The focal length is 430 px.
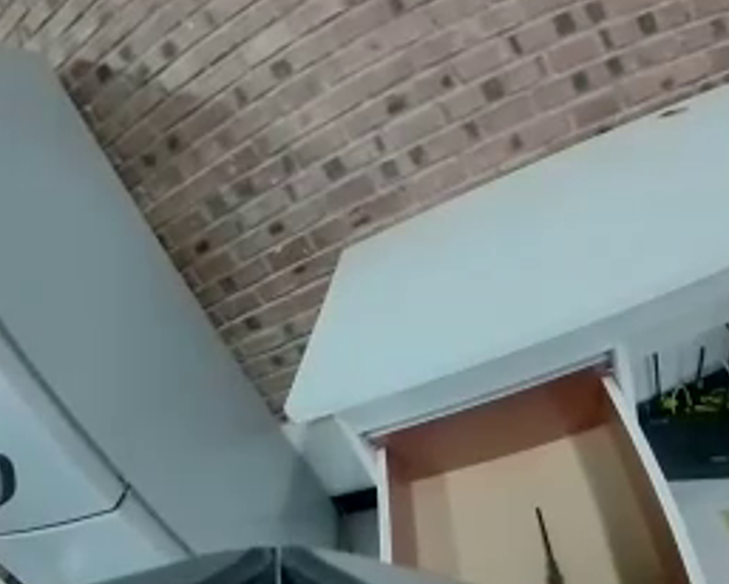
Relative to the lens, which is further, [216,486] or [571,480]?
[216,486]

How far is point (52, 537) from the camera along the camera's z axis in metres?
0.540

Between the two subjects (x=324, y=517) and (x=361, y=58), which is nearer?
(x=361, y=58)

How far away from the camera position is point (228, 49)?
2.733ft

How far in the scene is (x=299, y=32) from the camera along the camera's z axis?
82.4cm

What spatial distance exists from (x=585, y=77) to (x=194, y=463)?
1110 mm

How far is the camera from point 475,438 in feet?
1.752

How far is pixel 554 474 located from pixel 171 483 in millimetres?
598

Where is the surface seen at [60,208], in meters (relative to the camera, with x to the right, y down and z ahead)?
(-0.543, -0.165, 0.654)

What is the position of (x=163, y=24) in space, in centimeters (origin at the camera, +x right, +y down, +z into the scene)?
(-41.7, -60.8, 80.5)

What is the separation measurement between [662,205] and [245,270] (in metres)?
0.840

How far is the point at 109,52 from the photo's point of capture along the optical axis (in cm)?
81.9

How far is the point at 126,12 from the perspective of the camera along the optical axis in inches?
31.07

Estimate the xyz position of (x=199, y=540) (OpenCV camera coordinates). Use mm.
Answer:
(-276, 439, 641)

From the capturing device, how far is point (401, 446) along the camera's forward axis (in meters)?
0.537

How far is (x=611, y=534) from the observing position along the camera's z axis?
0.431m

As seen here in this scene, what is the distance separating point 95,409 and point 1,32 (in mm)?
1029

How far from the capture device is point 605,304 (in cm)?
37.7

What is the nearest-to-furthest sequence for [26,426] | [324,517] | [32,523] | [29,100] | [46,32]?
[26,426], [32,523], [29,100], [46,32], [324,517]

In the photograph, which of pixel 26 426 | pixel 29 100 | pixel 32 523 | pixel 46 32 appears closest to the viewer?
pixel 26 426

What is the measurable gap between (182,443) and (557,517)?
0.626 m

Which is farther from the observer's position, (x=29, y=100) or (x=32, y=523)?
(x=29, y=100)

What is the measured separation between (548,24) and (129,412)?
109.5cm
